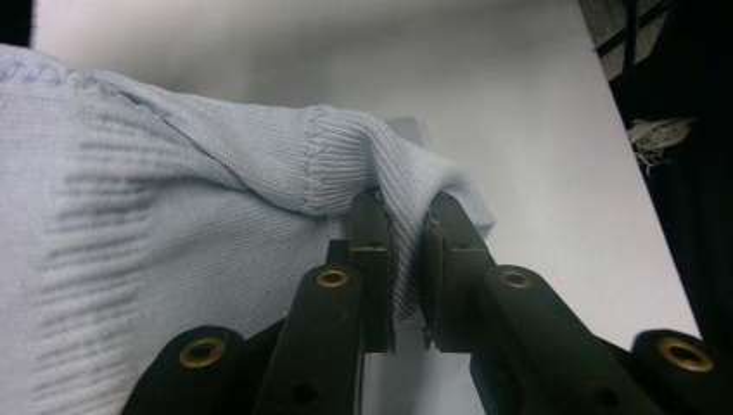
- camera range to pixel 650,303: 15.7 cm
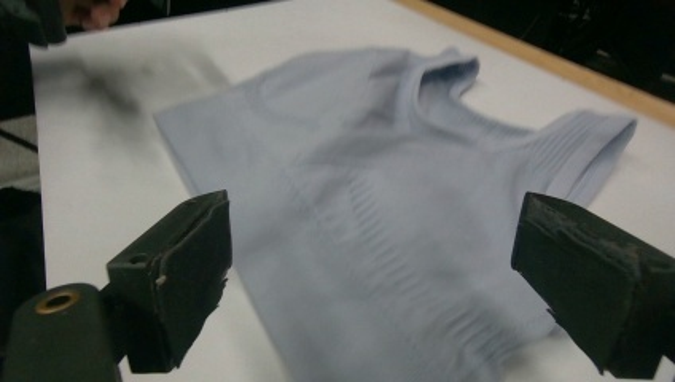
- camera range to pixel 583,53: 176.5 cm
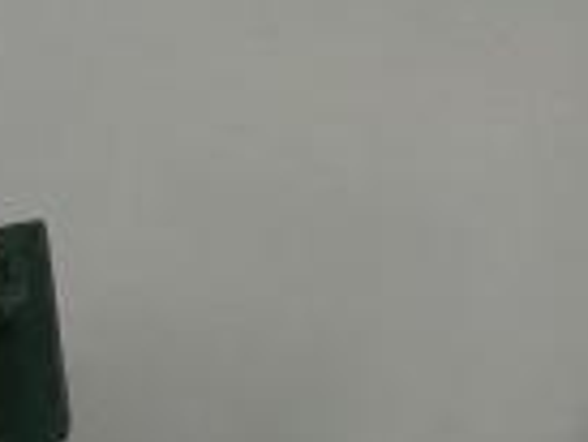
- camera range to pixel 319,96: 21.8 cm
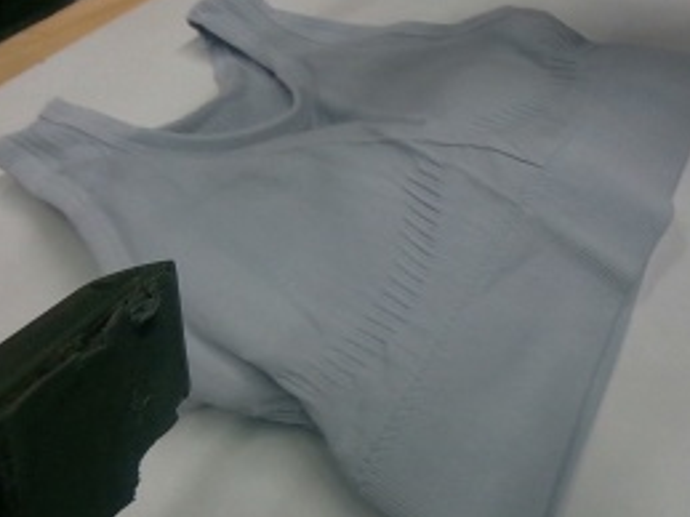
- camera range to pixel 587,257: 24.4 cm
